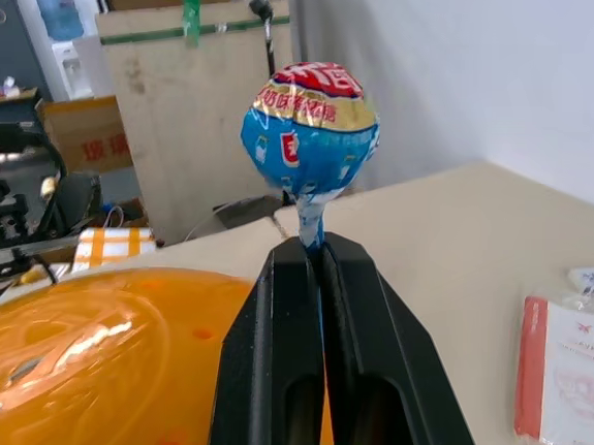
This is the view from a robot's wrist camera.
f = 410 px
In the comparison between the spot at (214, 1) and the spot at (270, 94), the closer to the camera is the spot at (270, 94).
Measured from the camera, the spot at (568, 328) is 36.4cm away.
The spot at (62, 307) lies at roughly 11.5cm from the camera.
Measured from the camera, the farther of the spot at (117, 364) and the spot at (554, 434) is the spot at (554, 434).
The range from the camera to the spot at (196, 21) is 82.5cm.
